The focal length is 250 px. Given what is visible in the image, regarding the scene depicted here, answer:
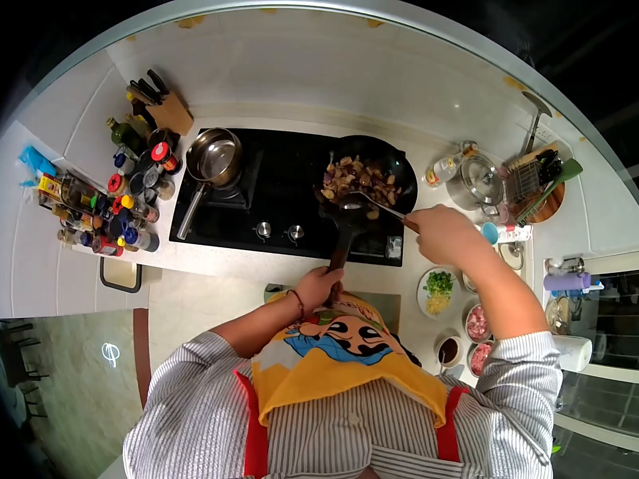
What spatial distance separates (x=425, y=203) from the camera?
859 millimetres

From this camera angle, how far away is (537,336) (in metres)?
0.228

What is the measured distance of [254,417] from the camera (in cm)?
17.9

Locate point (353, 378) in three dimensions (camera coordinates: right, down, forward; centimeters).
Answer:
(2.9, 13.1, 20.4)

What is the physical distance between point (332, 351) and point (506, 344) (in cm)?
26.2

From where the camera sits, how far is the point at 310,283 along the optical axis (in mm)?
461

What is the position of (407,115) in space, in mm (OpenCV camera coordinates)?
(322, -485, 823)

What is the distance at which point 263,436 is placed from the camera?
168 mm

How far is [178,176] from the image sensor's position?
76.4 centimetres

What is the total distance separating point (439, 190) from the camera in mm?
850

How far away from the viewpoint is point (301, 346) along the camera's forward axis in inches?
12.79

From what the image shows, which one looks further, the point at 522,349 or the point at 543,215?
the point at 543,215

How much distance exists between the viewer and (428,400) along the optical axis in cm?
18.3

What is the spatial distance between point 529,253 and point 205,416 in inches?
48.34

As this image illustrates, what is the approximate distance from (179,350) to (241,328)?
12.0 centimetres

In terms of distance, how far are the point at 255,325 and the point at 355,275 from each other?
48.9cm

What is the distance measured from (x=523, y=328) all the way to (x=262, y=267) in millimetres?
680

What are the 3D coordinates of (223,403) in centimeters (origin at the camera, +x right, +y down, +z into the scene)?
(-10.8, 16.6, 20.3)

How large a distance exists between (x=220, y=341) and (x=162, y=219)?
0.590 meters

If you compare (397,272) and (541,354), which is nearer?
(541,354)
